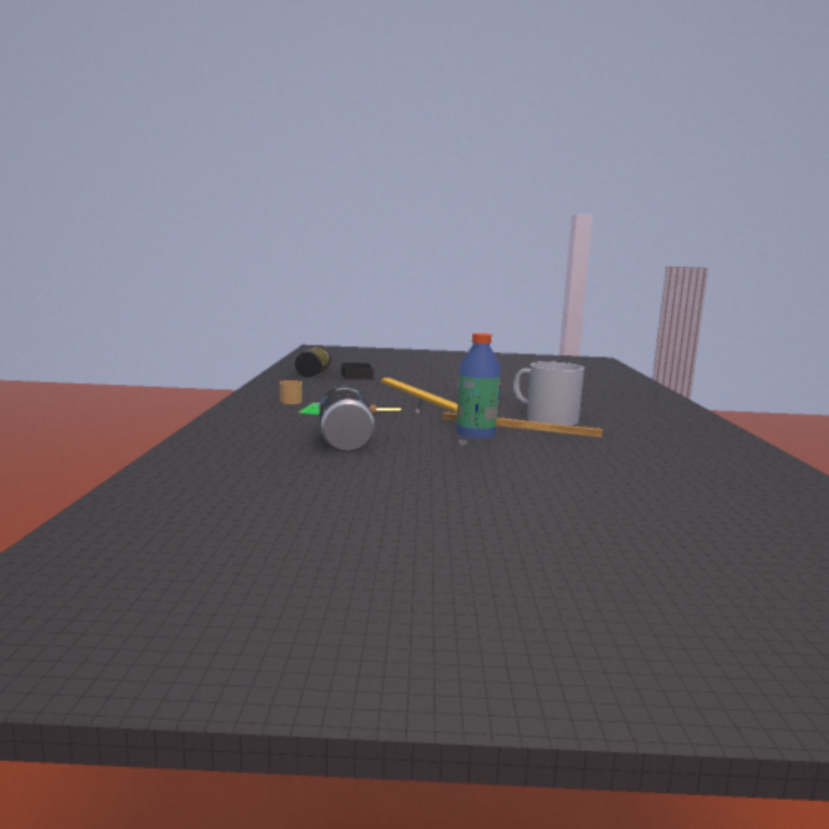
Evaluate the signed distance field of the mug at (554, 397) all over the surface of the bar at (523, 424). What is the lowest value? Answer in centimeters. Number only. 3.3
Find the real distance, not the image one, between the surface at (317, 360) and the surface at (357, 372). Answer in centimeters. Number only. 9.0
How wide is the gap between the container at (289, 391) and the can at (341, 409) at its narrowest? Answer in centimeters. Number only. 20.4
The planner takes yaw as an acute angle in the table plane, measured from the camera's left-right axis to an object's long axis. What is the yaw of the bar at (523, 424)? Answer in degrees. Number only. 17
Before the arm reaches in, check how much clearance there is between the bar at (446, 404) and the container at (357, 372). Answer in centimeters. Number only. 2.6
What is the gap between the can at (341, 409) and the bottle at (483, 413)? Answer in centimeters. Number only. 14.1
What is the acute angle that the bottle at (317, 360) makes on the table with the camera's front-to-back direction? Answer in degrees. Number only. 8
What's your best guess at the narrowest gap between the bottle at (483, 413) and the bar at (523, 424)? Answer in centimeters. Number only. 3.1
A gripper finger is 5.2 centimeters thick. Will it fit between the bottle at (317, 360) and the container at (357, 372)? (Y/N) N
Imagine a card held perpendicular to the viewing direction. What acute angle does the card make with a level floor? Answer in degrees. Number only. 77
